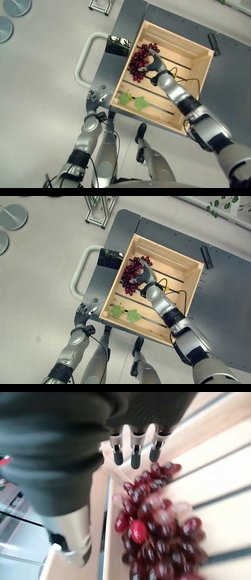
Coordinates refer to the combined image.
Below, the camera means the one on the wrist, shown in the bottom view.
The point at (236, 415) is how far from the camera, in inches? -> 8.8 inches
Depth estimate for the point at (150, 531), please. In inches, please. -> 7.3 inches
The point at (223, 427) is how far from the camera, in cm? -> 23.9 centimeters
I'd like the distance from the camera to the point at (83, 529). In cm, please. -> 7.9 centimeters
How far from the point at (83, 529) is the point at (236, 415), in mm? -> 324 millimeters
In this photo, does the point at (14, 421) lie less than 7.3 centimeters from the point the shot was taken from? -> yes
